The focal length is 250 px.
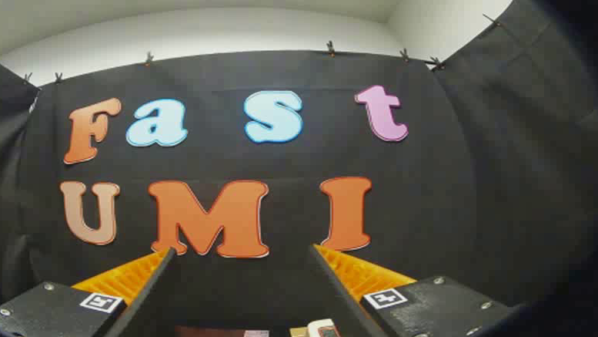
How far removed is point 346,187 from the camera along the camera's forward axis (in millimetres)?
601

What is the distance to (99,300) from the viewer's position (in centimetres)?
5.6

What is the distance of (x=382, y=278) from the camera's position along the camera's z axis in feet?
0.339

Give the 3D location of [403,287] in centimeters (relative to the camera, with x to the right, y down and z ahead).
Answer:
(4.4, 5.3, 8.4)

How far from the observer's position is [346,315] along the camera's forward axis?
0.084 metres

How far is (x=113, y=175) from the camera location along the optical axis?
517 mm

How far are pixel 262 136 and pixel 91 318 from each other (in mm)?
578

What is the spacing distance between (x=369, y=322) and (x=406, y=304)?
0.015 metres

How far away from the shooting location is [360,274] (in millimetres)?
110

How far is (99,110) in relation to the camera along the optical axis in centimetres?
55.7

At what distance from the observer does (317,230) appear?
0.559m

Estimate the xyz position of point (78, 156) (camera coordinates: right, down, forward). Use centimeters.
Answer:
(-60.9, -3.5, 50.9)

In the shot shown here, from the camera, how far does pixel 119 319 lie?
54mm

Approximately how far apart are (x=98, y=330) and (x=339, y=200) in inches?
22.42

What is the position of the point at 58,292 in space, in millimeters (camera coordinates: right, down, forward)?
(-85, 57, 49)
